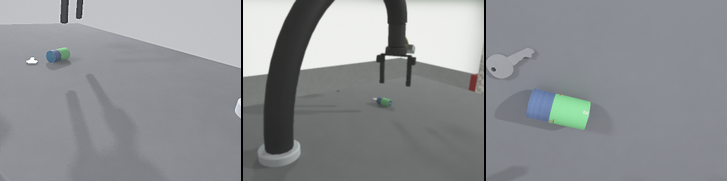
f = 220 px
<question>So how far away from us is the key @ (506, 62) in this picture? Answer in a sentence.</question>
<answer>The camera sees the key @ (506, 62) at a depth of 18.1 cm.</answer>
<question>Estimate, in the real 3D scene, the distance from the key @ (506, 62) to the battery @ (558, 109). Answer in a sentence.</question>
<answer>The key @ (506, 62) and the battery @ (558, 109) are 5.8 cm apart.</answer>
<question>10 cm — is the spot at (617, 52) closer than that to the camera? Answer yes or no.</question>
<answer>No.</answer>
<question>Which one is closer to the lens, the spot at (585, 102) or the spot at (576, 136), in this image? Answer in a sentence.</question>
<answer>Between the spot at (585, 102) and the spot at (576, 136), the one more in the foreground is the spot at (585, 102).</answer>
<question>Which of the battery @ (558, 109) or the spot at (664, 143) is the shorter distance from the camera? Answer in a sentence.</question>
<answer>From the camera's viewpoint, the closer of the battery @ (558, 109) and the spot at (664, 143) is the battery @ (558, 109).</answer>
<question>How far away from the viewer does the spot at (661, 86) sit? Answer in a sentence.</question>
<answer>The depth at the spot at (661, 86) is 19.9 cm.</answer>
